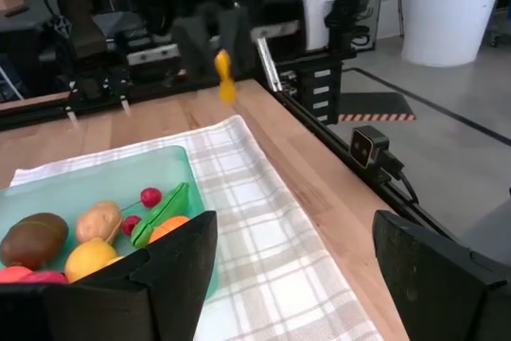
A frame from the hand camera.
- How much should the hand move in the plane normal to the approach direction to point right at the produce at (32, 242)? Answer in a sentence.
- To center the produce at (32, 242) on the tool axis, the gripper moves 9.5 in left and 4.3 in down.
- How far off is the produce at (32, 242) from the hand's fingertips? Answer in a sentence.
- The gap between the jaw tips and the produce at (32, 242) is about 12.2 in.
